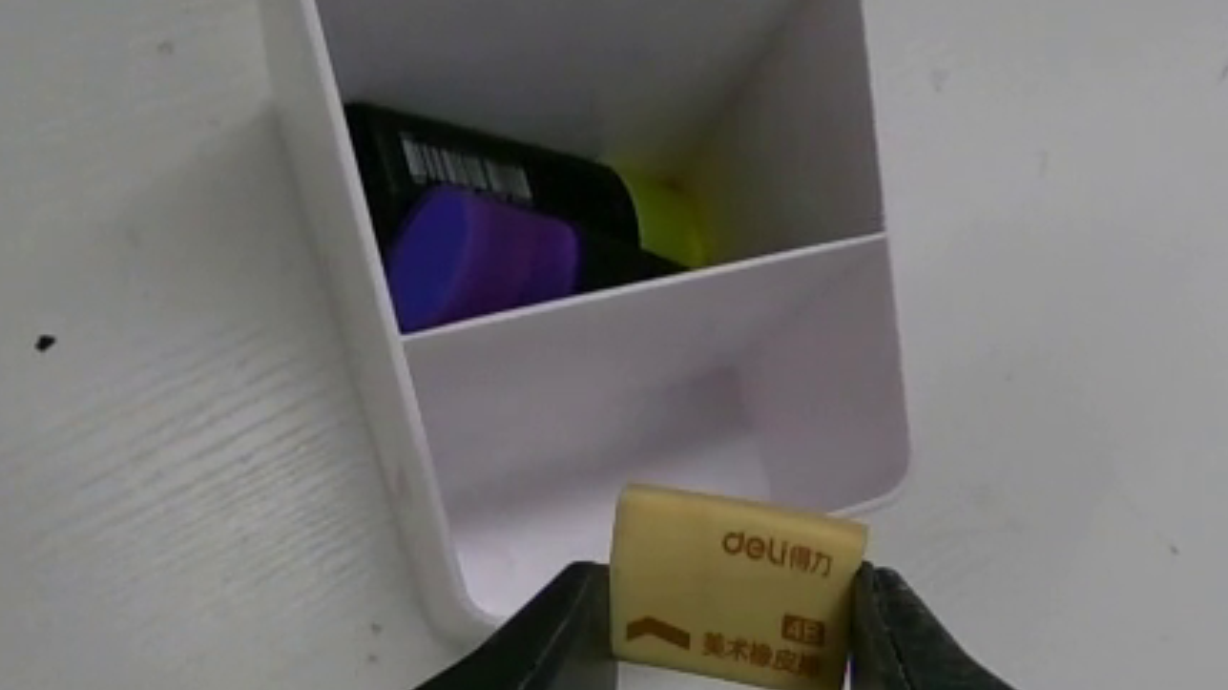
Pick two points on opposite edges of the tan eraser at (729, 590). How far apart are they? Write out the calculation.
Physical span ≈ 2.2 cm
Endpoints: (714, 677), (746, 502)
Span in the image = √((746 - 714)² + (677 - 502)²) = 178 px
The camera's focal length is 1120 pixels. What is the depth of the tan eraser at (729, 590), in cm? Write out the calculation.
Distance from the camera = focal length · physical span / span in the image = 1120 · 2.2 / 178 = 13.8 cm
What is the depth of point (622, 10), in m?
0.197
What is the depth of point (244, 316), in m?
0.253
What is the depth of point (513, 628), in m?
0.117
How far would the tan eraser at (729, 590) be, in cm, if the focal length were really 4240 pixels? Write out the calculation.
Distance from the camera = focal length · physical span / span in the image = 4240 · 2.2 / 178 = 52.4 cm
